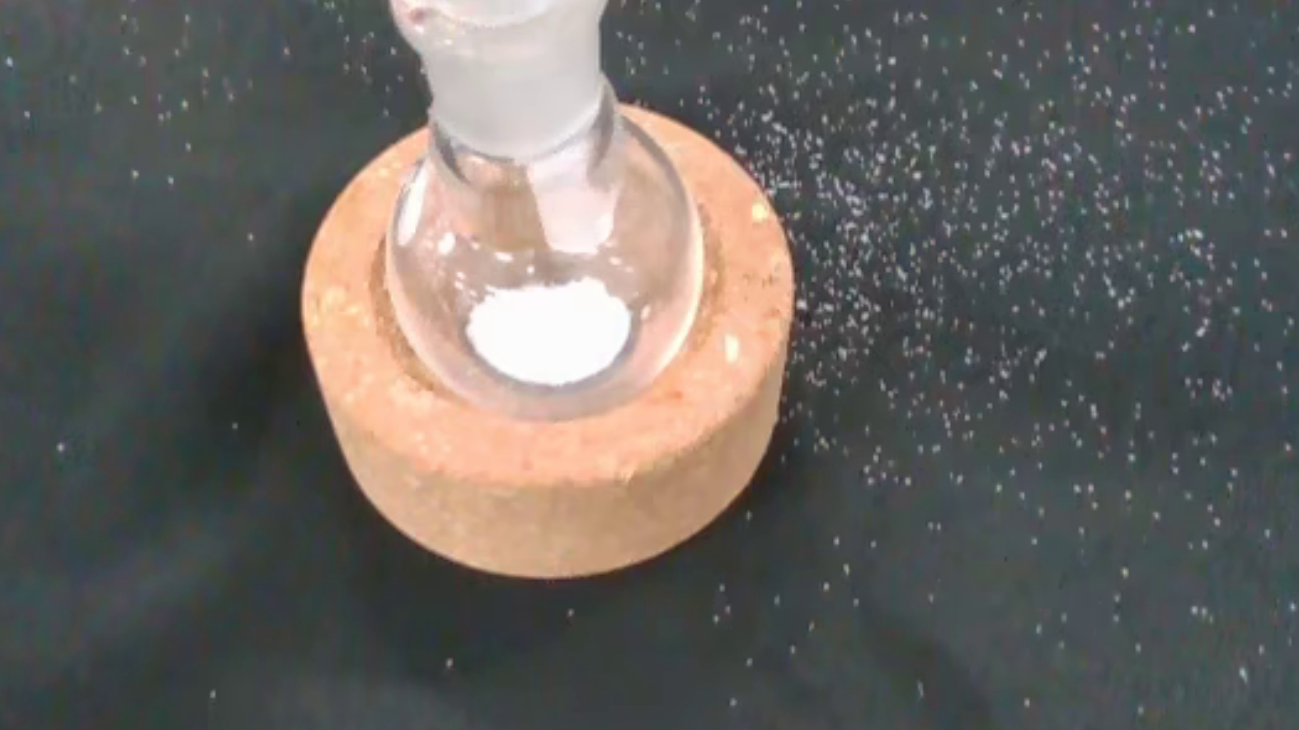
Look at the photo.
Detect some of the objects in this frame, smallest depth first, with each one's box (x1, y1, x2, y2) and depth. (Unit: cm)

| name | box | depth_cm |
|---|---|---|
| cork ring stand | [302, 109, 794, 579] | 22.6 |
| white powder | [465, 277, 631, 386] | 22.9 |

